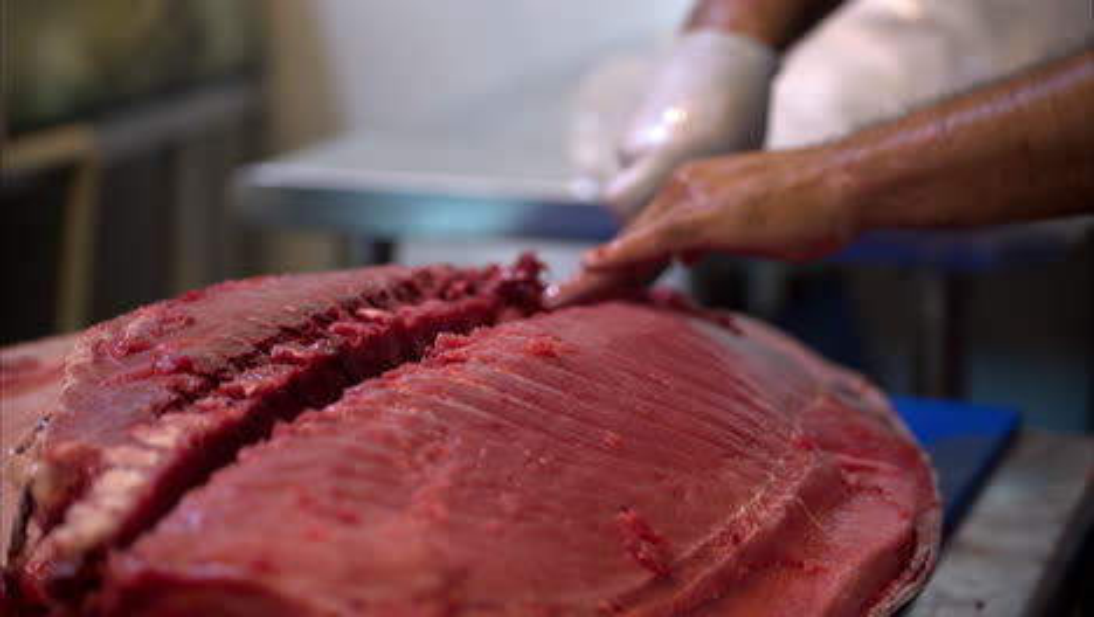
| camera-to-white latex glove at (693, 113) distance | 131 centimeters. |
